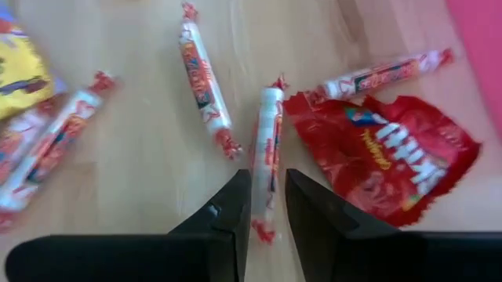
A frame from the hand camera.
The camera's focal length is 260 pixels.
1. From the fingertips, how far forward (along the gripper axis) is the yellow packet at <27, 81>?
Looking down the gripper's axis, the fingertips are behind the yellow packet at <27, 81> by 0.030 m.
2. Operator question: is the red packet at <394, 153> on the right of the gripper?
Yes.
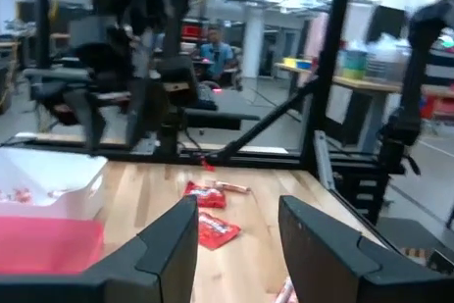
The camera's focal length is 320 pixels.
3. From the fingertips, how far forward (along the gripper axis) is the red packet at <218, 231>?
Looking down the gripper's axis, the fingertips are behind the red packet at <218, 231> by 0.329 m.
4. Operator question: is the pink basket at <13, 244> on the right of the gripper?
No.
